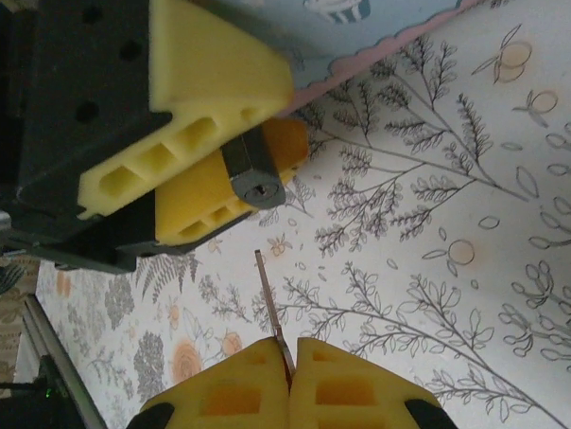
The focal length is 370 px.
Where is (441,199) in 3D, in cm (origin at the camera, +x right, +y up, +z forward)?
(5.8, 0.6, 13.9)

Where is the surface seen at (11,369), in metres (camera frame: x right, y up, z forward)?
(-0.516, -0.292, 0.682)

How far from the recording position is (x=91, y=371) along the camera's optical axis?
1.280 ft

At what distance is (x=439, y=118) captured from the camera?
142 mm

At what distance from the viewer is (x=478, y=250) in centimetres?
12.7

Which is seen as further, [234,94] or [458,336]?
[458,336]

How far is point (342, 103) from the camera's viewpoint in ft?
0.58

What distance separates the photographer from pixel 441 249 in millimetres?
136

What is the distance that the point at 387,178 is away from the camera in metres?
0.16

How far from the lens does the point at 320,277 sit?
17.7 cm

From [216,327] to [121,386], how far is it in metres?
0.17

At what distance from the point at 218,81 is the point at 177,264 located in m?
0.21

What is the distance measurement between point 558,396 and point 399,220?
0.07 metres

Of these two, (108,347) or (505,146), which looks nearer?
(505,146)

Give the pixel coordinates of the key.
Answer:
(270, 302)

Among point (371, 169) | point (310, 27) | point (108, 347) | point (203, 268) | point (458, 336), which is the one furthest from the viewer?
point (108, 347)

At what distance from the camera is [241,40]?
0.315 feet

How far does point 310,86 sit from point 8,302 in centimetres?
76.1

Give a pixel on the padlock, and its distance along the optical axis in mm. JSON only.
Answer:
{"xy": [253, 176], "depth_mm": 103}
